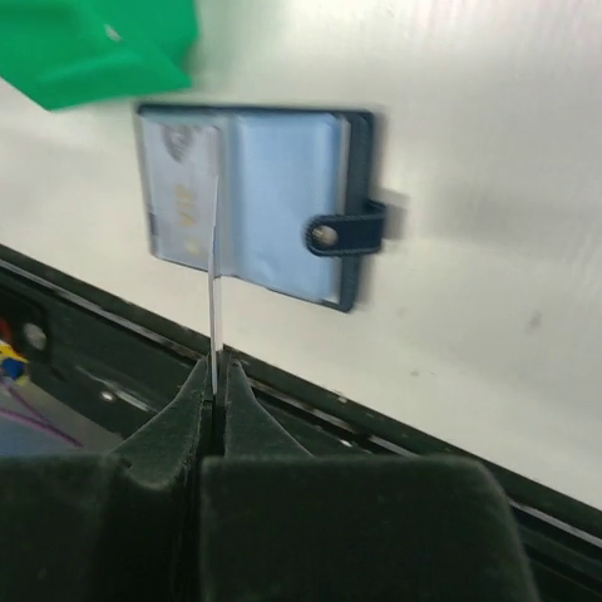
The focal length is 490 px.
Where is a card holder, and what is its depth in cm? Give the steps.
Location: (264, 181)
Edge pixels: (256, 282), (262, 108)
Apparent size = √((262 - 256)² + (282 - 108)²) = 174 px
True size ≈ 9.7 cm
Depth = focal length × true size / apparent size = 490 × 9.7 / 174 = 27.3 cm
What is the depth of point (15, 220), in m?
0.45
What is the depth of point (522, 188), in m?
0.21
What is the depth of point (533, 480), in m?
0.25
